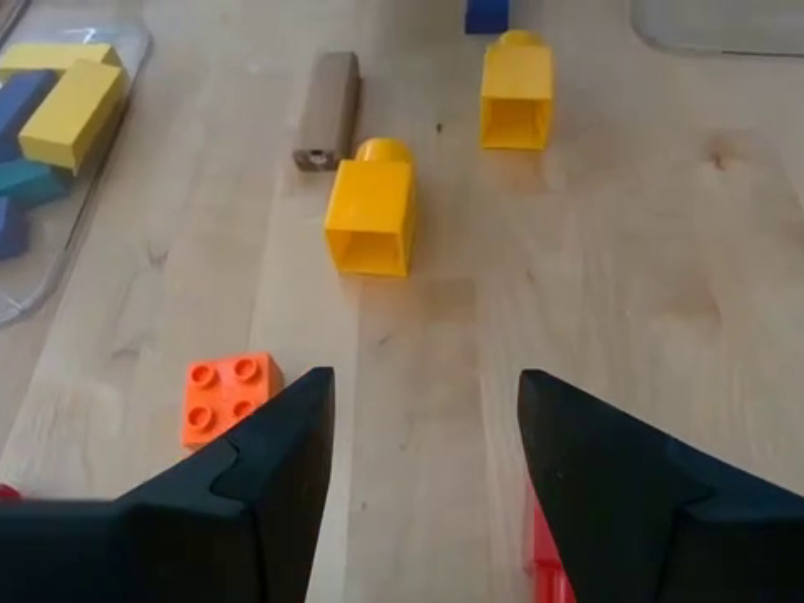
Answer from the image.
Which way, right or left, would the yellow bar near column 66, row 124 travel in the picture if someone kicked it straight at the orange block near column 233, row 384?
right
A caption banner slides in from one edge of the photo. From which edge, bottom or top, must it come to cover the yellow bar before the orange block near column 233, row 384?
top
If I put my fingers on the left side of the yellow bar, from the camera's view, are they between the yellow bar and the orange block near column 233, row 384?
no
